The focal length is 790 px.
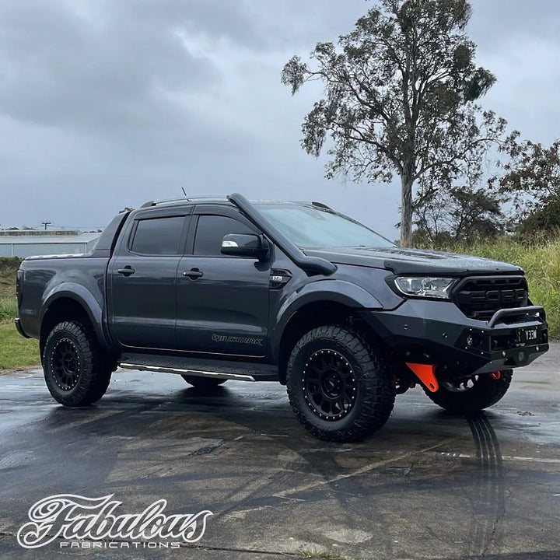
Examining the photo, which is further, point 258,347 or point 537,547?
point 258,347

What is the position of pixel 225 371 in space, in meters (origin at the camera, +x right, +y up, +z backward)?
(-0.44, -0.74, -6.33)

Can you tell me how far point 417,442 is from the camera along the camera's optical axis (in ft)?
19.1

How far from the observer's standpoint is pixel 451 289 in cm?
535

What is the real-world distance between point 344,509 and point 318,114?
40.4m

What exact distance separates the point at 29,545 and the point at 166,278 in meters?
3.21

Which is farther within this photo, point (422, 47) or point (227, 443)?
point (422, 47)

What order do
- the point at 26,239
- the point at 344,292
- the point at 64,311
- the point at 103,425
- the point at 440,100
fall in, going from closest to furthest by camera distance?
1. the point at 344,292
2. the point at 103,425
3. the point at 64,311
4. the point at 440,100
5. the point at 26,239

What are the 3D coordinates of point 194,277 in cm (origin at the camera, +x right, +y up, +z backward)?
(-71, 2, -653)

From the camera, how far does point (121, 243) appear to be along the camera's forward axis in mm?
7453

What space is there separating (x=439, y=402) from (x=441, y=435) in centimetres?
105

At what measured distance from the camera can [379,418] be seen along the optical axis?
217 inches

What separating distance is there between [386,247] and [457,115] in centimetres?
3720

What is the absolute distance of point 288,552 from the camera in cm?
365

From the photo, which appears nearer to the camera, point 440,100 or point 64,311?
point 64,311

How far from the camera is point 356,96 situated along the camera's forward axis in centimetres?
4316

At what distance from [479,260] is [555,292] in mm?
8802

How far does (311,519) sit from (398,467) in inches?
46.8

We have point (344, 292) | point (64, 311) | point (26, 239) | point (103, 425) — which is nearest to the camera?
point (344, 292)

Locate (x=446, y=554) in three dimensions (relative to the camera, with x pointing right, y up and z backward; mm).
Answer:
(762, -1258, -3605)

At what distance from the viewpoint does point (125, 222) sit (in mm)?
7613

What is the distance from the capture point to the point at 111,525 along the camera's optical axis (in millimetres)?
4102

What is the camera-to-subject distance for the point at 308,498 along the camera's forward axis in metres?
4.44
